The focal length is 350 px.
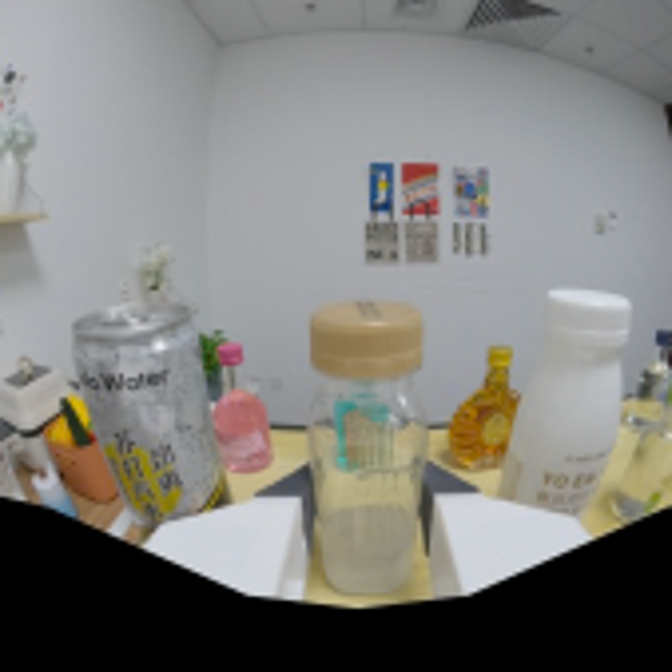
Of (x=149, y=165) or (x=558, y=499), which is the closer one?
(x=558, y=499)

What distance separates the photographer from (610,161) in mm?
1557

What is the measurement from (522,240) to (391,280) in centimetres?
82.9

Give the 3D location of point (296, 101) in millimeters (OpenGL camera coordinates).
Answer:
(-252, 1335, -1659)

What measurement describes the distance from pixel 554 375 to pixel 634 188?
2.689 metres

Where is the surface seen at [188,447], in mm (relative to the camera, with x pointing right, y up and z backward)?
(-56, -44, -120)

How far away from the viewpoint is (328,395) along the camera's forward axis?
0.103 meters

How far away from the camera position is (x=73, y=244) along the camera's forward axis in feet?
2.745

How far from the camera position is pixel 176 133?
1.372 m

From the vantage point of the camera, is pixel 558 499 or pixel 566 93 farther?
pixel 566 93

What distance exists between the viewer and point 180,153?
1460 millimetres

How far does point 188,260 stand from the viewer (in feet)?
5.628

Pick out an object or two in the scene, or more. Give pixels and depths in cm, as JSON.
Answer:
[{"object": "tan-lidded jar", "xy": [363, 447], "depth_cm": 10.0}]

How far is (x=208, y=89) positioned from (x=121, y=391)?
7.241 feet

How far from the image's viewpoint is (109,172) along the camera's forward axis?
95.2cm

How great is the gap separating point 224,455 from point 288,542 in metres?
0.183

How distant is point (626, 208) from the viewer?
1.633 meters

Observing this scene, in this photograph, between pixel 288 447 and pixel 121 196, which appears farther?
pixel 121 196
